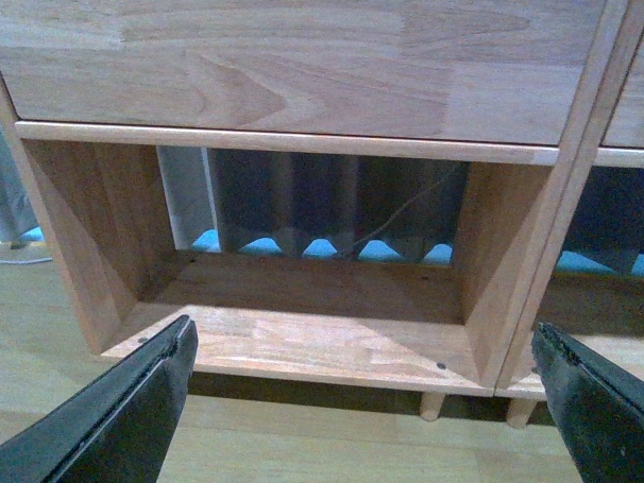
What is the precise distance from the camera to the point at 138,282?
0.70m

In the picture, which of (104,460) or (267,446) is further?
(267,446)

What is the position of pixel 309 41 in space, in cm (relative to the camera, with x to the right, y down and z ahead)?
(-1.0, -16.1, 34.2)

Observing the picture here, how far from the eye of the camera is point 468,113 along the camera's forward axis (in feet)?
1.19

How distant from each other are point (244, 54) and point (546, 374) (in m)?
0.34

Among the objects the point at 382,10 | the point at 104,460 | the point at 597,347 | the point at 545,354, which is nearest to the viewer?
the point at 104,460

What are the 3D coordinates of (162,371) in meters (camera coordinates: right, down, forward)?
(-0.031, 0.025, 0.083)

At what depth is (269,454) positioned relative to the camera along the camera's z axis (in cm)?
63.6

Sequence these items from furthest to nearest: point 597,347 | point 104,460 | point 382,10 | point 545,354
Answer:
point 597,347, point 382,10, point 545,354, point 104,460

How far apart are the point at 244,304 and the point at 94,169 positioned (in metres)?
0.31

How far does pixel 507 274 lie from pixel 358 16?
1.085 feet

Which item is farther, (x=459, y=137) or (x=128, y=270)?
(x=128, y=270)

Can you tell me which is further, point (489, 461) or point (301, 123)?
point (489, 461)

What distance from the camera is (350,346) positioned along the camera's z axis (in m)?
0.64

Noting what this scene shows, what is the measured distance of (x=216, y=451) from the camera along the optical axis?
2.094 feet

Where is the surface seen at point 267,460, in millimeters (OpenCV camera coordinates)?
(-82, 327, 627)

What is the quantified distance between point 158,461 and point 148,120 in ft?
1.21

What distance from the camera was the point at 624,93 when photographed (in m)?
0.34

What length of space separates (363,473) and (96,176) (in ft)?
1.82

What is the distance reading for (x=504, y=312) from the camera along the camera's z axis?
50.2cm

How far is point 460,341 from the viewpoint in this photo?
25.55 inches

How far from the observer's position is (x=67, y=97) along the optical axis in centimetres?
38.9

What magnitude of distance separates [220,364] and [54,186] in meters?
0.31
